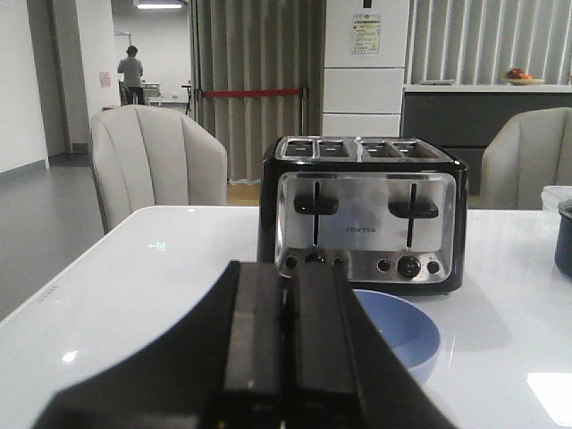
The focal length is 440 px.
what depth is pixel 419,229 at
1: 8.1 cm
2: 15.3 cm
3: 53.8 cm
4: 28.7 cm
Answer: 3
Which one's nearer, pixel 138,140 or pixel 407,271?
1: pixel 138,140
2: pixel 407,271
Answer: 2
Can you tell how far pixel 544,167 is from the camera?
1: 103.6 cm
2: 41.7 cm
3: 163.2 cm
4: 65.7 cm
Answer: 3
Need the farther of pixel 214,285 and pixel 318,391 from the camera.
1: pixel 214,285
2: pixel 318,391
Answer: 1
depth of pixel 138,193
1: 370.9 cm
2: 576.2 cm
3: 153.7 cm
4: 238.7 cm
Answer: 3
